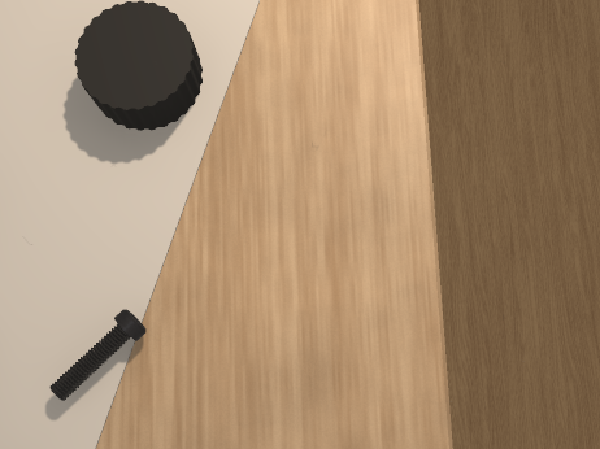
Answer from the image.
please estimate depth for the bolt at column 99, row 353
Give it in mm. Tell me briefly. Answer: Its depth is about 374 millimetres.
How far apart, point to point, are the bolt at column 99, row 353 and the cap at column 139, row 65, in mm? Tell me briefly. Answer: Roughly 140 millimetres in a straight line.
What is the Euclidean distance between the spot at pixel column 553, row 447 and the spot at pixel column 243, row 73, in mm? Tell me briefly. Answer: I get 936 millimetres.
